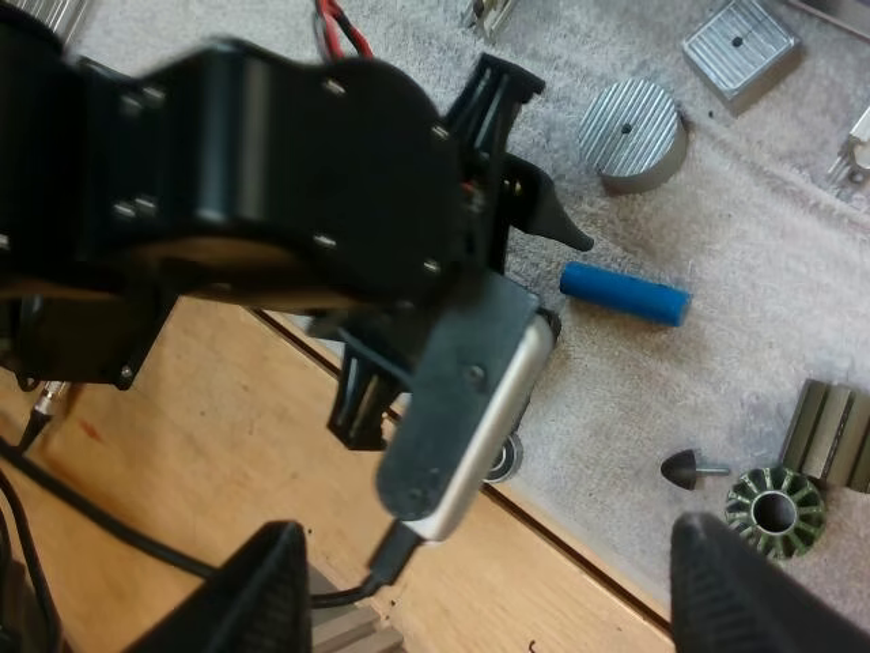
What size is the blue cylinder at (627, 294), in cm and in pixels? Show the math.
Real size ≈ 6.6 cm
Opposite edges: (561, 276), (687, 310)
Size in pixels = √((687 − 561)² + (310 − 276)²) = 131 px
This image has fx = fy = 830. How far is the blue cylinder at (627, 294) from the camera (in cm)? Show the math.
Distance = focal length × real size / size in pixels = 830 × 6.6 / 131 = 41.8 cm
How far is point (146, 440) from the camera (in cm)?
57.0
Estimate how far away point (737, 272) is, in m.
0.41
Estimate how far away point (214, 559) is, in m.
0.54
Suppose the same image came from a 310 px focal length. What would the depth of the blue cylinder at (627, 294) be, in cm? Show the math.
Distance = focal length × real size / size in pixels = 310 × 6.6 / 131 = 15.6 cm
